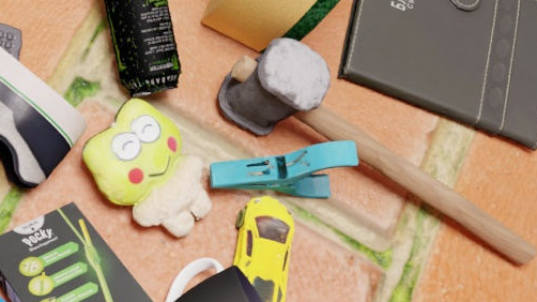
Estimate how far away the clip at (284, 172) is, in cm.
83.2
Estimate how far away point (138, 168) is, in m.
0.780
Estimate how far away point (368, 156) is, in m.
0.828
